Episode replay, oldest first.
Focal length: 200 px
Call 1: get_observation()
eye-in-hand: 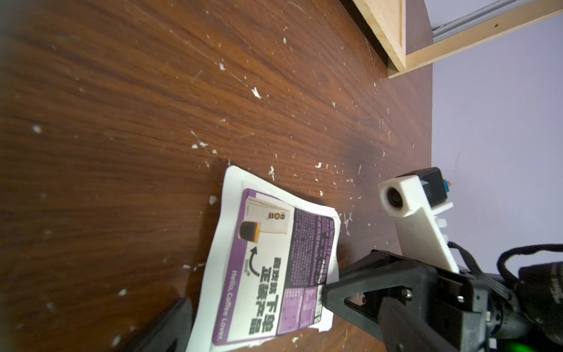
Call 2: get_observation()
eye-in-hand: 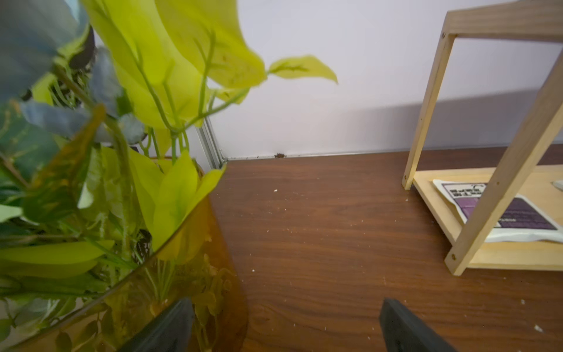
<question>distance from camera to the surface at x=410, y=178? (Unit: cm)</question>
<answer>34.7</answer>
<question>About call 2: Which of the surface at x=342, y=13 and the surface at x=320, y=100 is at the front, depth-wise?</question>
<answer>surface at x=342, y=13</answer>
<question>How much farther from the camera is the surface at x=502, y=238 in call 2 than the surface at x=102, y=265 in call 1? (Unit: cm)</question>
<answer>14.7</answer>
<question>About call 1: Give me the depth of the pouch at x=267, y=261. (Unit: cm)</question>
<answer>11.7</answer>
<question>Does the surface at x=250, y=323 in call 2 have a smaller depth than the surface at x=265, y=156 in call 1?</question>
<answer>No.</answer>
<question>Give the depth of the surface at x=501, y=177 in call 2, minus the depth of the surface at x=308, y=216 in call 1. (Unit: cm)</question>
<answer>2.3</answer>
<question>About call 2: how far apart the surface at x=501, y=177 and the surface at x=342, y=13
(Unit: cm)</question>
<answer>38.2</answer>
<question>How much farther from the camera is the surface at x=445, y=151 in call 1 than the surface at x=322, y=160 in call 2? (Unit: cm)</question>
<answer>9.4</answer>
